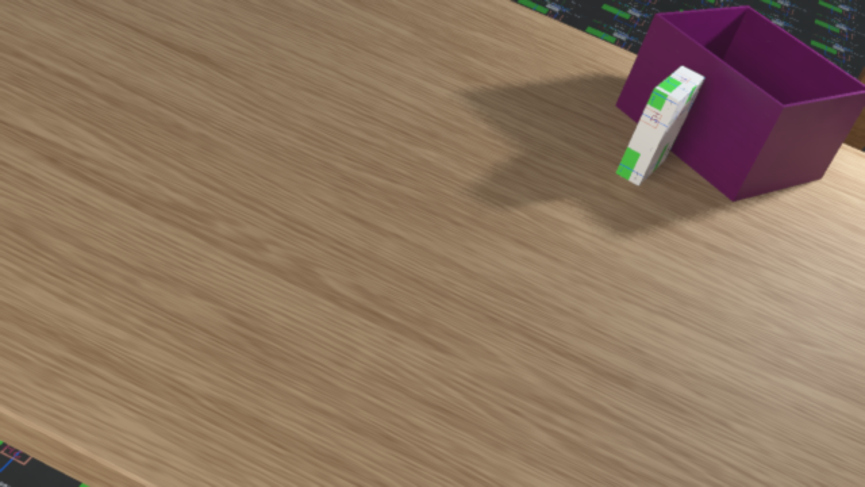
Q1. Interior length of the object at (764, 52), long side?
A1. 18cm

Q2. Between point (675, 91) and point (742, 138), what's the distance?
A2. 10cm

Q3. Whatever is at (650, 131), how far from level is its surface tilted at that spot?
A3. 90°

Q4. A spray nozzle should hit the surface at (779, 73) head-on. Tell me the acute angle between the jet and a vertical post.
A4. 90°

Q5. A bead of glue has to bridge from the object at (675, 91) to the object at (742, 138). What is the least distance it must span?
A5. 2cm

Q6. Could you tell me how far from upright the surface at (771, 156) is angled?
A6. 0°

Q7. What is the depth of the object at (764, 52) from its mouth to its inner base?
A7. 12cm

